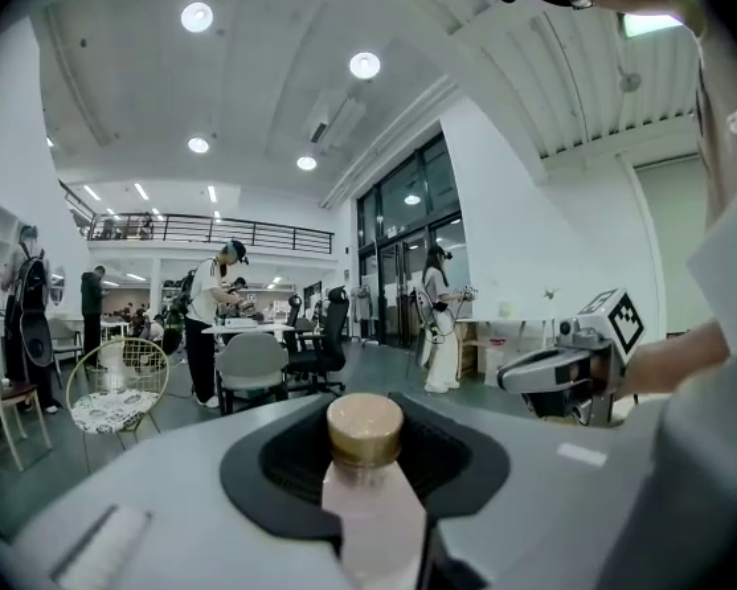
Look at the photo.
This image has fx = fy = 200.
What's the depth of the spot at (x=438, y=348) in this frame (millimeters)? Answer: 2039 mm
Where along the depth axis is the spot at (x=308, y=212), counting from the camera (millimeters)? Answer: 6150 mm
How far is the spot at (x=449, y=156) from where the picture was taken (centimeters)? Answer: 364.2 cm
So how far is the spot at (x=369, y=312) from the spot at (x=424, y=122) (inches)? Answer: 189.4 in
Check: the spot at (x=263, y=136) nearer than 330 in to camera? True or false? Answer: true
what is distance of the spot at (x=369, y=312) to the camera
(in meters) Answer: 5.363 m
